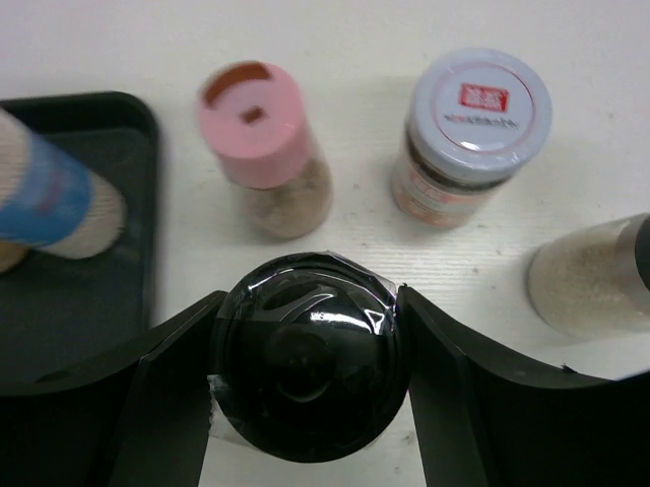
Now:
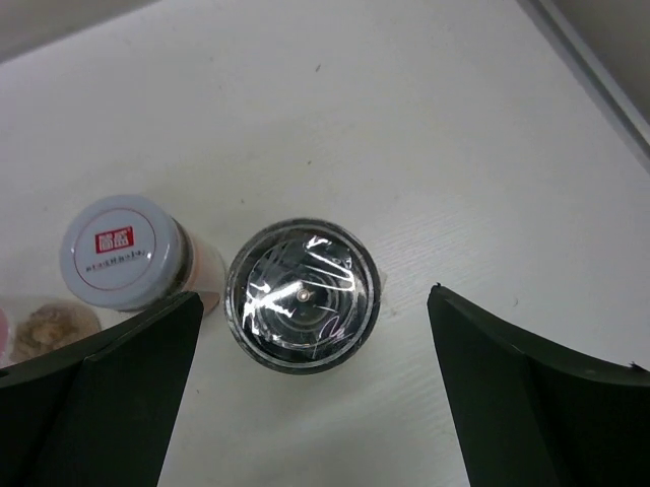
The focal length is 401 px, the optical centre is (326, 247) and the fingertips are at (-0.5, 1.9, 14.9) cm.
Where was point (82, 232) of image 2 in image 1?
[449, 76]
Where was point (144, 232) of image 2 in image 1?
[521, 103]
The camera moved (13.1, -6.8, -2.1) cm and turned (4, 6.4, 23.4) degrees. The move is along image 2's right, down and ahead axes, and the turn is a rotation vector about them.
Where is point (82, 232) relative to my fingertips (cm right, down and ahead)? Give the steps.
Match in image 1: (449, 76)
Lens distortion: small
With the camera's turn undone = (449, 76) rotated by (-4, -6.4, -23.4) degrees = (332, 86)
Shift in x = 332 - 82 = 250 px
Pixels from centre = 332 - 326 = 6 px
Depth = (focal length * move right - pixels from centre * move ahead) / shift = (401 * 13.1 - 6 * (-2.1)) / 250 = (5253.1 - (-12.6)) / 250 = 5265.7 / 250 = 21.1 cm
Right of the camera = (x - centre x) * depth / focal length = (82 - 326) * 21.1 / 401 = -12.8 cm
Down from the camera = (y - centre y) * depth / focal length = (232 - 247) * 21.1 / 401 = -0.8 cm
Offset = (right, down, depth) - fingertips = (-12.8, -0.8, 21.1) - (-0.5, 1.9, 14.9) = (-12.3, -2.7, 6.2) cm
Between the fingers? no
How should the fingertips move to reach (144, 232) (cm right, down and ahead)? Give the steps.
Match in image 1: (521, 103)
Lens distortion: small
With the camera's turn undone = (521, 103) rotated by (-4, -6.4, -23.4) degrees = (403, 86)
Shift in x = 403 - 144 = 259 px
Pixels from centre = 403 - 326 = 77 px
Depth = (focal length * move right - pixels from centre * move ahead) / shift = (401 * 13.1 - 77 * (-2.1)) / 259 = (5253.1 - (-161.7)) / 259 = 5414.8 / 259 = 20.9 cm
Right of the camera = (x - centre x) * depth / focal length = (144 - 326) * 20.9 / 401 = -9.5 cm
Down from the camera = (y - centre y) * depth / focal length = (232 - 247) * 20.9 / 401 = -0.8 cm
Offset = (right, down, depth) - fingertips = (-9.5, -0.8, 20.9) - (-0.5, 1.9, 14.9) = (-9.0, -2.7, 6.0) cm
Between the fingers? no
